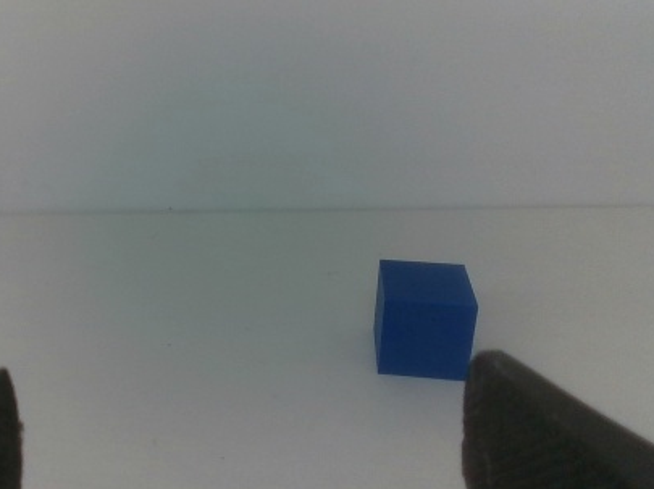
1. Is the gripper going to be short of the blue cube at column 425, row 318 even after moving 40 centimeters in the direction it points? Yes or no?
no
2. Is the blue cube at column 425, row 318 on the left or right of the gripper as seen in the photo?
right
